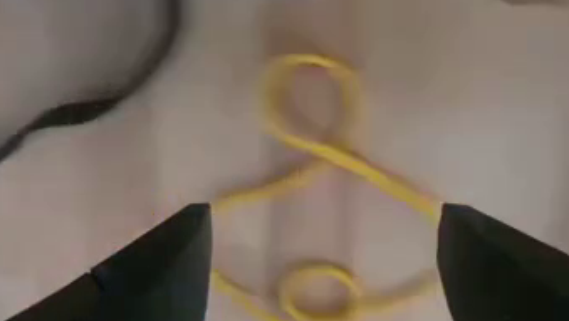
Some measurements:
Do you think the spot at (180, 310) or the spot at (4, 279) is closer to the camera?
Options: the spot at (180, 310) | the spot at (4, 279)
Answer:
the spot at (180, 310)
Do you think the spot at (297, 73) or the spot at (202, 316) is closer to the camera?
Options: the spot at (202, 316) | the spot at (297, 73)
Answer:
the spot at (202, 316)
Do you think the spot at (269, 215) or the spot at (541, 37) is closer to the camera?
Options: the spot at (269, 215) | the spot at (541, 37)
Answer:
the spot at (541, 37)
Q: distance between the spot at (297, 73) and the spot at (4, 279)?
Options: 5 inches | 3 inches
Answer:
5 inches
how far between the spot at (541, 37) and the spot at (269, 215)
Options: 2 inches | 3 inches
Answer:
3 inches
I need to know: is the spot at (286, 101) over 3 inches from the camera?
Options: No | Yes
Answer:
Yes
